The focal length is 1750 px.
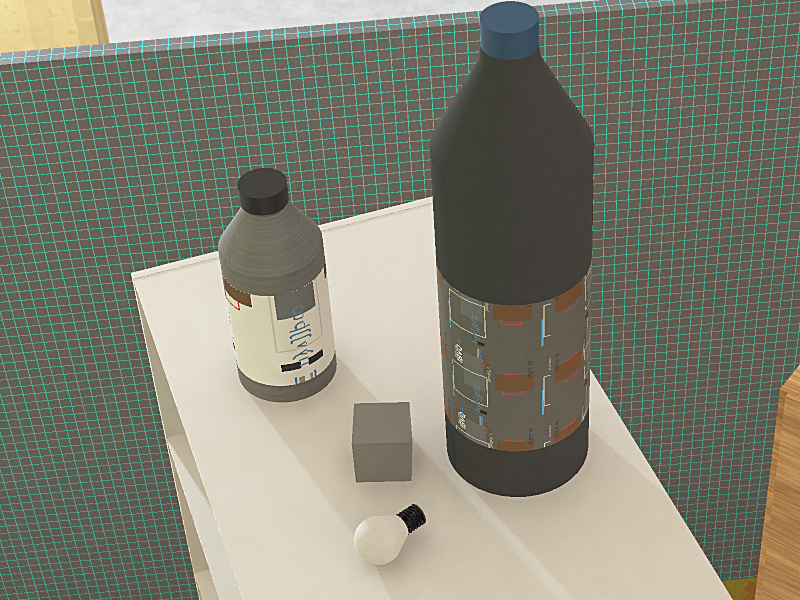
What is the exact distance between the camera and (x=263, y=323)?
108.5 cm

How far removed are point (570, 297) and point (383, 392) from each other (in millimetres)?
205

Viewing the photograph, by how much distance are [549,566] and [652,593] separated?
0.06 m

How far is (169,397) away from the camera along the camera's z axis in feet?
4.30

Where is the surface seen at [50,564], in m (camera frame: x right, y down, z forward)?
(-0.409, 0.309, 2.047)

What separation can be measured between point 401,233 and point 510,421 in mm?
273

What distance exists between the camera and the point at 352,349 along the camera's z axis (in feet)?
3.82

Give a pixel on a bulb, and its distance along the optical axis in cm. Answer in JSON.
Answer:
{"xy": [386, 534], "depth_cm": 100.7}

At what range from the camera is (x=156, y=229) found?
68.19 inches

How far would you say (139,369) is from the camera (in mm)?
1854

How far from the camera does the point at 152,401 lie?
1.89 m

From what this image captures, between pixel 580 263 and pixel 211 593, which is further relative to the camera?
pixel 211 593

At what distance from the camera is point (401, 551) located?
3.381 ft

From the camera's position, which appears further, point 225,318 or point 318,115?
point 318,115

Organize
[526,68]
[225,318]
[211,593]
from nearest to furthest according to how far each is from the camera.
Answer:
[526,68]
[225,318]
[211,593]

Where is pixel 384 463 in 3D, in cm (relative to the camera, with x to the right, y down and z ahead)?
(-0.9, 9.9, 106.2)

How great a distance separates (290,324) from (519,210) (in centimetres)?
22.7

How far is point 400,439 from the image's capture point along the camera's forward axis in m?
1.05
